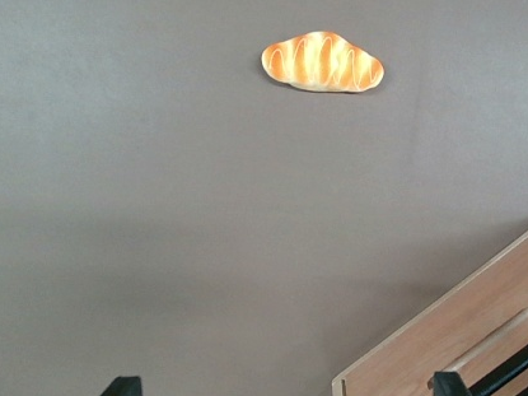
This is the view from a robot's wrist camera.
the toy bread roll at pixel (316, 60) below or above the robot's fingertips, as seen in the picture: above
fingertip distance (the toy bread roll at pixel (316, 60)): 42 centimeters
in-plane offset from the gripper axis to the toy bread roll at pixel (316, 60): 1 centimeter to the right and 14 centimeters up
